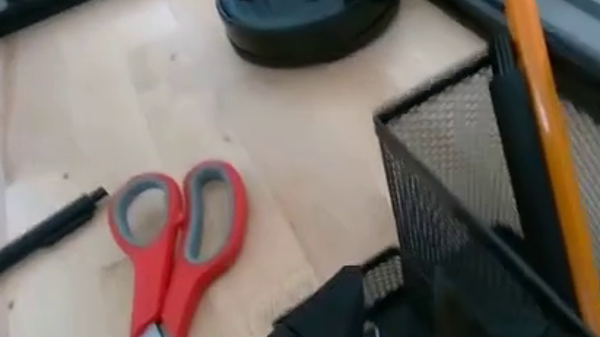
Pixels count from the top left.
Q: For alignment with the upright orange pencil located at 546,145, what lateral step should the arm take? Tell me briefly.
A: About 4.2 cm right.
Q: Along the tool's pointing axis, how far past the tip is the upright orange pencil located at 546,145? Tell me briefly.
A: It's 2.8 cm.
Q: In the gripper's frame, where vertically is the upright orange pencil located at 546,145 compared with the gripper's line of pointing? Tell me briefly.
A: Approximately 2.6 cm up.
